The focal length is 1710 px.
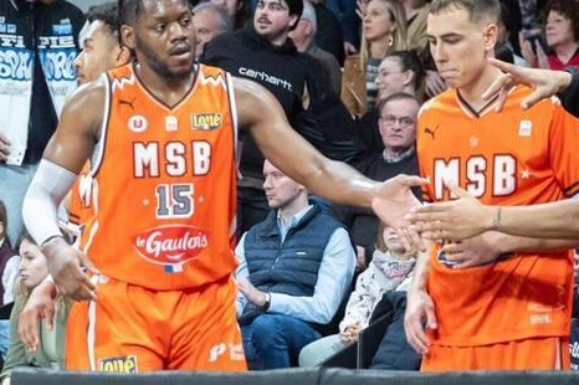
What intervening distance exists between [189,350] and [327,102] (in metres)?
4.05

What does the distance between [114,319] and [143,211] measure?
349 mm

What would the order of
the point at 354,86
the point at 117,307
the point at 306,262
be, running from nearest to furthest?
the point at 117,307 < the point at 306,262 < the point at 354,86

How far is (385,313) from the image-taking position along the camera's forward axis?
24.5ft

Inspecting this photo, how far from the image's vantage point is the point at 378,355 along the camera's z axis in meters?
7.33

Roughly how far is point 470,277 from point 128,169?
3.77 ft

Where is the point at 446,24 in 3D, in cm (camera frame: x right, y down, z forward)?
(51, -55, 566)

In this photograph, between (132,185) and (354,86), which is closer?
(132,185)

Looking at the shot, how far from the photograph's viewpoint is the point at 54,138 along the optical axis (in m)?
5.48

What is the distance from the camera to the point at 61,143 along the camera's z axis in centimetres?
546

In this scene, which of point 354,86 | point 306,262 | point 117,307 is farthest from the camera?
point 354,86

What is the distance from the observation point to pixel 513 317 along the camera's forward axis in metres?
5.51

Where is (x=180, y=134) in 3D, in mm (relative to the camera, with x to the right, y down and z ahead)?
(-341, -182, 5380)

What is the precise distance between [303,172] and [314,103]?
3690mm

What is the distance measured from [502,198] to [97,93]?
1.34 metres

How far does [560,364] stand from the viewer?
18.1ft

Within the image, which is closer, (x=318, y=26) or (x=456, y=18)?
(x=456, y=18)

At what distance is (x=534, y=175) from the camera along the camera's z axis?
555cm

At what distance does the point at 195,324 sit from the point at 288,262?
300cm

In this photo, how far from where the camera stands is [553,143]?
218 inches

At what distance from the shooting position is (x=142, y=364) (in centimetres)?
519

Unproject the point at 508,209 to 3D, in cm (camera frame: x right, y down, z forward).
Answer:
(63, 5, 500)

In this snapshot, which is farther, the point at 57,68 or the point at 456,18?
the point at 57,68
